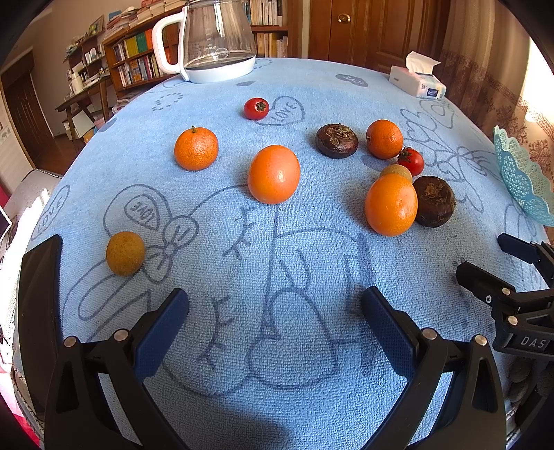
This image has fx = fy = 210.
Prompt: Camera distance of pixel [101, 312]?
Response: 3.9 inches

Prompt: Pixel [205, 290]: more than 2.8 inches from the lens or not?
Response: yep

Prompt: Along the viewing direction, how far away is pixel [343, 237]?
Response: 5.3 inches

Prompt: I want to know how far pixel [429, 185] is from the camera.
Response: 5.3 inches

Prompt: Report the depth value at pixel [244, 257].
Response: 5.0 inches

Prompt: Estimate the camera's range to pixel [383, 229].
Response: 4.9 inches

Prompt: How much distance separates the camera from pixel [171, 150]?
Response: 7.6 inches

